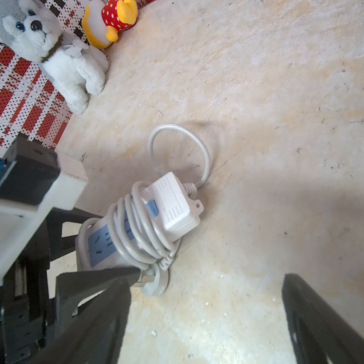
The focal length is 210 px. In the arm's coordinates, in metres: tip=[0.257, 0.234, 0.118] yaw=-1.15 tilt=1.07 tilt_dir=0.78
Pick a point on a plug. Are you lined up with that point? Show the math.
Plug: pixel (155, 282)
Spot straight below the gripper: (274, 296)
Offset right in the picture ≈ -0.123 m
Offset up in the picture ≈ 0.011 m
Picture right, in the arm's axes = (cos(yaw), sin(yaw)) = (cos(-1.15), sin(-1.15)) = (0.408, -0.913)
Picture up, in the arm's axes = (-sin(yaw), cos(yaw)) = (0.913, 0.408)
Move = offset right × picture right + offset up × picture up = -0.123 × (0.408, -0.913) + 0.011 × (0.913, 0.408) = (-0.040, 0.117) m
Target = tip + move = (0.257, 0.234) + (-0.040, 0.117) = (0.217, 0.351) m
Distance to move = √((-0.040)² + 0.117²) = 0.124 m
Lined up (within 0.02 m)? 0.124 ≥ 0.02, so no
